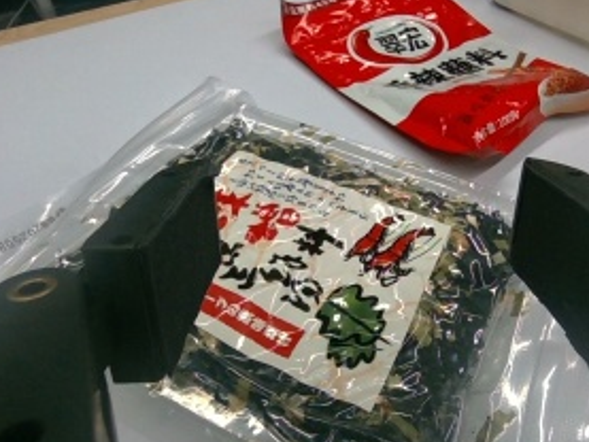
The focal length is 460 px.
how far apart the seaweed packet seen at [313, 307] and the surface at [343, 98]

0.176 m

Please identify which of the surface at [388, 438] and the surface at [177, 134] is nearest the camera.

The surface at [388, 438]

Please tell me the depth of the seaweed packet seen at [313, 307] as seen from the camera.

0.184 m

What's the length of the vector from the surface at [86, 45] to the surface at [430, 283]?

0.324 m

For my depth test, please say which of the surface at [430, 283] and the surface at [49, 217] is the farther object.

The surface at [49, 217]

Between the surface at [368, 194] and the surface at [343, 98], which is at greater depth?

The surface at [343, 98]

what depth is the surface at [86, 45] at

0.369 m

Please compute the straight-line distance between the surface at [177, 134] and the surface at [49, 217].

0.078 m

